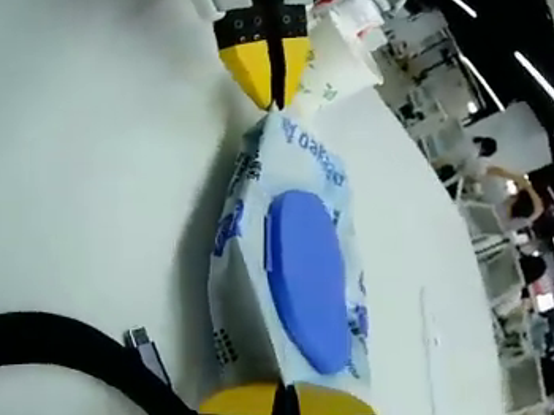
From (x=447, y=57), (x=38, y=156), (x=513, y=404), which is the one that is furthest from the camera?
(x=447, y=57)

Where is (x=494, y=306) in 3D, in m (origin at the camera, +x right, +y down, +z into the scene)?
(1.683, 0.730, 2.108)

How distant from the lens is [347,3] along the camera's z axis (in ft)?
0.879

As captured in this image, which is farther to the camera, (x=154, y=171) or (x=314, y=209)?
(x=314, y=209)

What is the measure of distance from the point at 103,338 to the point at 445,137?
3546mm

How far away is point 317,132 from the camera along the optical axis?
0.332 m

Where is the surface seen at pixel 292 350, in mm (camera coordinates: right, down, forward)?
(6, 61, 134)

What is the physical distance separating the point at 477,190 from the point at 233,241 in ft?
9.350

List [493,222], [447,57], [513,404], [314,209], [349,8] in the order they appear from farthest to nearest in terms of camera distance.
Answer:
[447,57] > [493,222] > [513,404] > [349,8] > [314,209]

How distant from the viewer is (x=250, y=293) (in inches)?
5.06

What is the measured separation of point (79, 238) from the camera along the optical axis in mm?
115

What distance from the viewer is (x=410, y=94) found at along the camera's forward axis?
426.7 cm

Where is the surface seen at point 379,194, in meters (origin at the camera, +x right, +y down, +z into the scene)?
(0.124, -0.017, 0.396)

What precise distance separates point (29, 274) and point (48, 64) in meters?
0.109

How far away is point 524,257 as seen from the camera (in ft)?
6.968

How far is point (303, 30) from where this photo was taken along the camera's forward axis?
19.6cm

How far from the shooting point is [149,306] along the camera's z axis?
0.413 ft

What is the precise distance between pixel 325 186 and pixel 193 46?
0.149 metres

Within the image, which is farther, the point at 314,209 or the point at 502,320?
the point at 502,320

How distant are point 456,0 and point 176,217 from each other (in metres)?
5.491

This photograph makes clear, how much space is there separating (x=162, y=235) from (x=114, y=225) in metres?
0.024

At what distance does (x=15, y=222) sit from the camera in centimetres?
9.6

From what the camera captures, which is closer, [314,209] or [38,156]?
[38,156]
